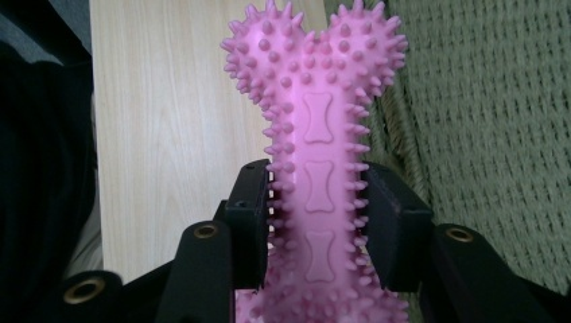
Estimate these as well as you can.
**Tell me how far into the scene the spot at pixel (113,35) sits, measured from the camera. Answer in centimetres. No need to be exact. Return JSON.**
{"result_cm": 30}

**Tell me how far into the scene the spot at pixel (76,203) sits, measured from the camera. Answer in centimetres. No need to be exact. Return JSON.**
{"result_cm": 34}

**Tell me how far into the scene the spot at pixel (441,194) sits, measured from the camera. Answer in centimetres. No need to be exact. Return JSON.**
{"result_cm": 25}

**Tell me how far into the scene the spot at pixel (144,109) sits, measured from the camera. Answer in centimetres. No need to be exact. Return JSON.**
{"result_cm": 29}

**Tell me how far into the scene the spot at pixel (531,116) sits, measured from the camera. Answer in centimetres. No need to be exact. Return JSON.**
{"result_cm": 26}

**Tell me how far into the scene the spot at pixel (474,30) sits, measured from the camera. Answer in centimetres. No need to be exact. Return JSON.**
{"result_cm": 28}

